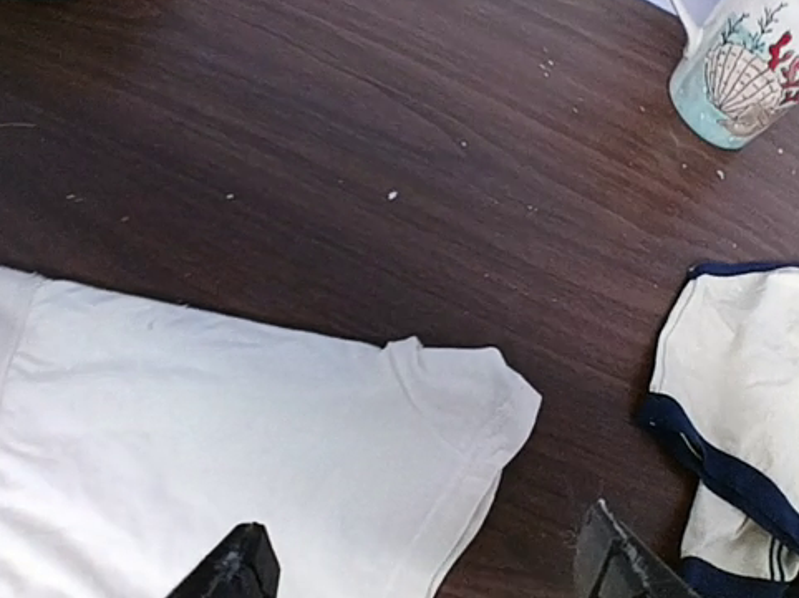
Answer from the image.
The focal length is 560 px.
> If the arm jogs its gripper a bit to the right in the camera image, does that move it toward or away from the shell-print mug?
Toward
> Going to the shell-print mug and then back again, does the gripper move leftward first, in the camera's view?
No
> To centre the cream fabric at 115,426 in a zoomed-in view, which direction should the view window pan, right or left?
Left
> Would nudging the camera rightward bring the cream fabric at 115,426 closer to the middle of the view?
No
